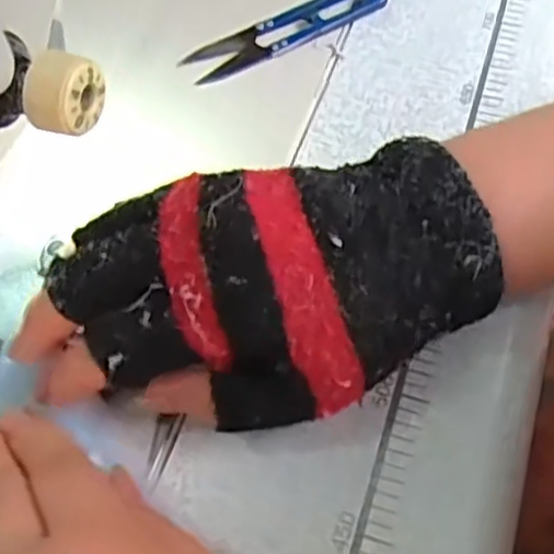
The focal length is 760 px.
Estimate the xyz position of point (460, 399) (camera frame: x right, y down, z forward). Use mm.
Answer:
(65, 43, 269)

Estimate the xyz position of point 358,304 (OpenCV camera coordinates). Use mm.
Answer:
(25, 8, 231)

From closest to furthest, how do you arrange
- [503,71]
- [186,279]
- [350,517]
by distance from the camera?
[186,279]
[350,517]
[503,71]

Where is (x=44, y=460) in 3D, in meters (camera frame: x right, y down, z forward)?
(-0.072, 0.057, 0.240)

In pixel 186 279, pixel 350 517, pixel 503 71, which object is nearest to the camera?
pixel 186 279

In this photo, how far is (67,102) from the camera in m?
0.18

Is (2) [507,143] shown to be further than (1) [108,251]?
Yes

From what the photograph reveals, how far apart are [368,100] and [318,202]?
0.380 feet

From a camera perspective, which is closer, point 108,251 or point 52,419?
point 108,251

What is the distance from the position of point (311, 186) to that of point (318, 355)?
0.06 meters

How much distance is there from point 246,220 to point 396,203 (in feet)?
0.17

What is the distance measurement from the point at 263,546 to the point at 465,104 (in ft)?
0.68

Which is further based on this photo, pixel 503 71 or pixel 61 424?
pixel 503 71

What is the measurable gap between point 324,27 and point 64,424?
0.22 meters

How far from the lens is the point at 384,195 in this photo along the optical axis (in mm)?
250

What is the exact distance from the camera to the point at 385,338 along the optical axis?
0.24m

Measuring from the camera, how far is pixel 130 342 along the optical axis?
23.2 cm

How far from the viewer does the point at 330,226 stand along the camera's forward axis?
23.8cm

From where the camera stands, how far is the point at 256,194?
9.69 inches

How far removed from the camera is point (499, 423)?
0.27m

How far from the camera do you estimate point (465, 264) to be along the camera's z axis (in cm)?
24.3

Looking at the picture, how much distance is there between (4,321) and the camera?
294 mm

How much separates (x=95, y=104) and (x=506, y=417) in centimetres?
17.9
